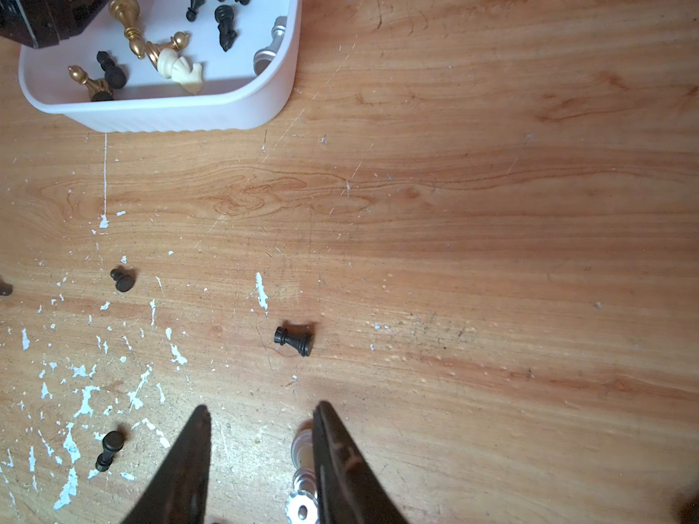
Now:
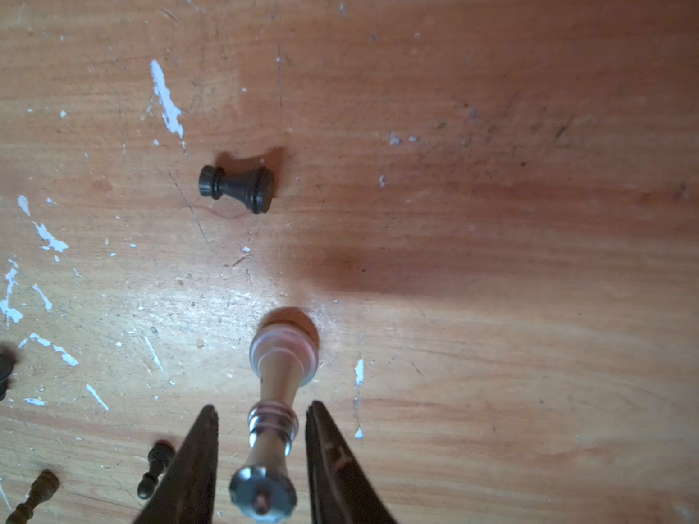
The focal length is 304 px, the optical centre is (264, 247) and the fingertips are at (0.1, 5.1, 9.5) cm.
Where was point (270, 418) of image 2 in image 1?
[307, 478]
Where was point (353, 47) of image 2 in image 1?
[355, 281]
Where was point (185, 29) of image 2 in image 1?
[276, 261]
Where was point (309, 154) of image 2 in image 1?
[333, 327]
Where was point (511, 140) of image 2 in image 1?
[436, 335]
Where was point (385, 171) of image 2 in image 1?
[373, 342]
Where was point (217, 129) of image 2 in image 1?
[285, 308]
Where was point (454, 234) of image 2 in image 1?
[413, 383]
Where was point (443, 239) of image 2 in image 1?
[408, 385]
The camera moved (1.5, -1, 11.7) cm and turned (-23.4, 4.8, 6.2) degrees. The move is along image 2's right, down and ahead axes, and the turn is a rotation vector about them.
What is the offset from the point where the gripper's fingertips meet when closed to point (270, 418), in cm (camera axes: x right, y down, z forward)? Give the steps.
Match in image 1: (307, 478)
Lens distortion: small, but non-square pixels can throw off triangulation
Estimated depth ≈ 10.2 cm
Right of the camera ≈ 0.2 cm
Down from the camera ≈ 5.4 cm
From the fingertips = (right, down, depth) - fingertips = (0.2, 5.4, 10.2) - (0.1, 5.1, 9.5) = (0.1, 0.3, 0.7) cm
Between the fingers? yes
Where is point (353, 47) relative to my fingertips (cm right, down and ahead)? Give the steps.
Match in image 1: (355, 281)
Lens distortion: small, but non-square pixels can throw off triangulation
Estimated depth ≈ 10.8 cm
Right of the camera ≈ 3.2 cm
Down from the camera ≈ -6.6 cm
From the fingertips = (right, down, depth) - fingertips = (3.2, -6.6, 10.8) - (0.1, 5.1, 9.5) = (3.1, -11.7, 1.3) cm
Between the fingers? no
